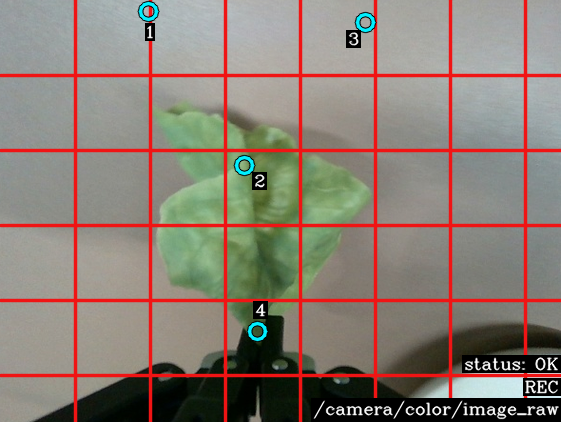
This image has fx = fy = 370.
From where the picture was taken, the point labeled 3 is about one hundred eighty-three millimetres away.
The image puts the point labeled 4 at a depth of one hundred thirty-nine millimetres.
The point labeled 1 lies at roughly one hundred eighty-nine millimetres from the camera.
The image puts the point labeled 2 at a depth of one hundred forty-two millimetres.
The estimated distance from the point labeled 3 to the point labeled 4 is one hundred fifty-six millimetres.
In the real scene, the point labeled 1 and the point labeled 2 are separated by one hundred twelve millimetres, point to point.
